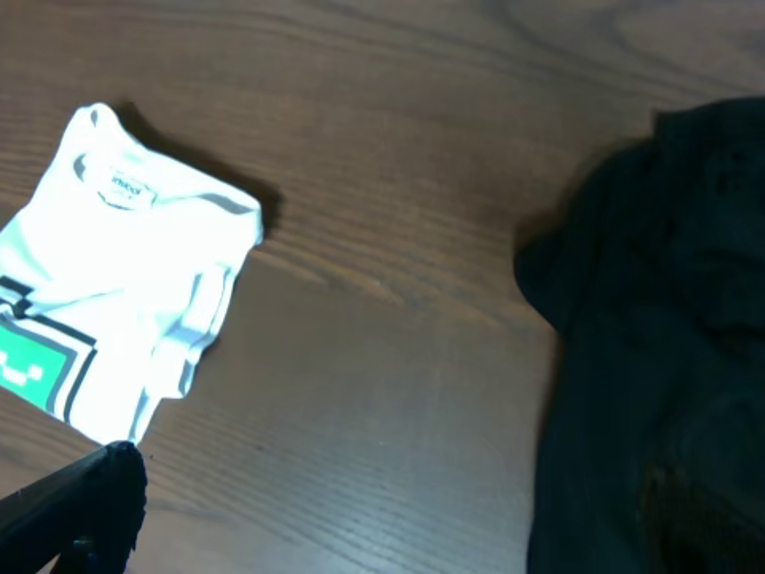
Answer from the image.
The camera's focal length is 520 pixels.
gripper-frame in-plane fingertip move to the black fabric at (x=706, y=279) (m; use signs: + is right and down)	[0.214, 0.073]
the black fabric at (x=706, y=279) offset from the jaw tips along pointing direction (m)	0.238
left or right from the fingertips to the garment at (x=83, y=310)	left
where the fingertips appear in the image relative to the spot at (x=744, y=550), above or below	above
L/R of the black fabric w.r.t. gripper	right
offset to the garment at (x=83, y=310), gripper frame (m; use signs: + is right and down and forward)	[-0.214, 0.104, 0.251]
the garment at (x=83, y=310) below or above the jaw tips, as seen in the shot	above
